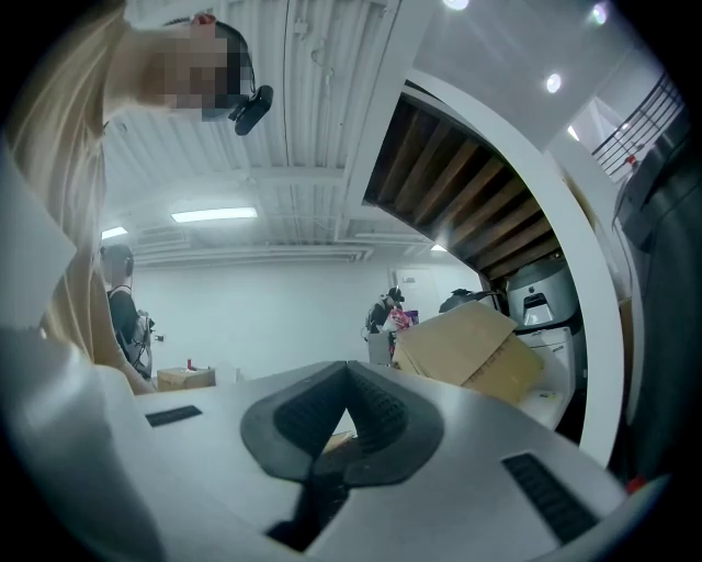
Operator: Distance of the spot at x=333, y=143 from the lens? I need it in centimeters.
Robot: ~143.1 cm
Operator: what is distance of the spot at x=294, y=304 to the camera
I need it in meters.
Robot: ~2.802 m
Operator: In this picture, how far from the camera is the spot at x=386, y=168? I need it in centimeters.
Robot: ~164.5 cm
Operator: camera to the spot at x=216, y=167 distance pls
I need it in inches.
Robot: ~54.5 in
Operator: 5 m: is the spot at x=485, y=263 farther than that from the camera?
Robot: no
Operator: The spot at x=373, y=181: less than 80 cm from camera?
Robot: no
